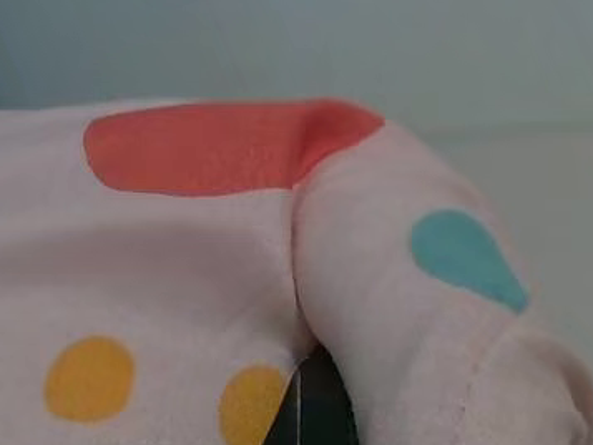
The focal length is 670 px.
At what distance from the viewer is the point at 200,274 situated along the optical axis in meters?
0.11

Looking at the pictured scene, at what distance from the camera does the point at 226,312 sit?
103 millimetres

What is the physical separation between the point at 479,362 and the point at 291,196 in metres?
0.06

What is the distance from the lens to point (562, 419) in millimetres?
72

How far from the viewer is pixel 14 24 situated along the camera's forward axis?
0.91 metres

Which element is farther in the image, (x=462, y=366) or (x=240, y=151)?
(x=240, y=151)

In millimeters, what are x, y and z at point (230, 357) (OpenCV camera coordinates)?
(-10, 19, 96)

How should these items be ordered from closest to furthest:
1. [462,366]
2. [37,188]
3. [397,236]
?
1. [462,366]
2. [397,236]
3. [37,188]

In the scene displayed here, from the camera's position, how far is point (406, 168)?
0.386 feet

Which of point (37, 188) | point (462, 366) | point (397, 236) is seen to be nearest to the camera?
point (462, 366)

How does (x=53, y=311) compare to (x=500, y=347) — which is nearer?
(x=500, y=347)

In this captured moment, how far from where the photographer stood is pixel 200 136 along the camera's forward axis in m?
0.13

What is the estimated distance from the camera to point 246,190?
0.12 meters

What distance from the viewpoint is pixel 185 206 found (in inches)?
4.50

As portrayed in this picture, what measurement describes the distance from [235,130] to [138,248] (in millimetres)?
35

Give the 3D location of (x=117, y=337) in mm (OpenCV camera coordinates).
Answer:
(-26, 17, 96)

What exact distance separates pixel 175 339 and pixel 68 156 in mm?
51

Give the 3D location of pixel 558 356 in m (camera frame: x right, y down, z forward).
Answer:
(0.030, 0.015, 0.076)

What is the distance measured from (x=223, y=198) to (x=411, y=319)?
4.8cm

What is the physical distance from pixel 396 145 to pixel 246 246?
3.9 centimetres

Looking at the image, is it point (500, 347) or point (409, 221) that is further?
point (409, 221)

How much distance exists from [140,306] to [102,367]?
0.043ft

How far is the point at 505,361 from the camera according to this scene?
72mm
